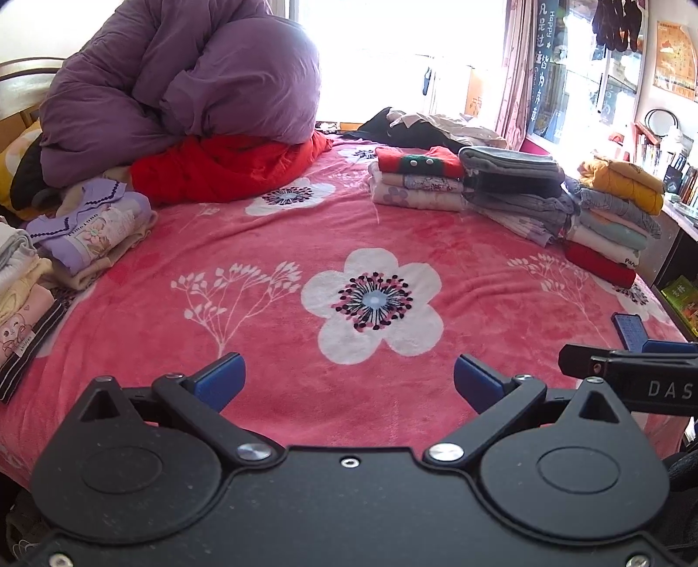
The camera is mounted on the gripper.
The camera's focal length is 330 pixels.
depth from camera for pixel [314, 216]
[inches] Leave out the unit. 26.0
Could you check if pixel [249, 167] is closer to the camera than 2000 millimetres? yep
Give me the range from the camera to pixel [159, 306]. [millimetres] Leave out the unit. 432
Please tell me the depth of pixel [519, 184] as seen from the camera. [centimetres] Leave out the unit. 62.1
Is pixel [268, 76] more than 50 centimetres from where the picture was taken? yep
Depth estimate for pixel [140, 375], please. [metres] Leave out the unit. 0.336
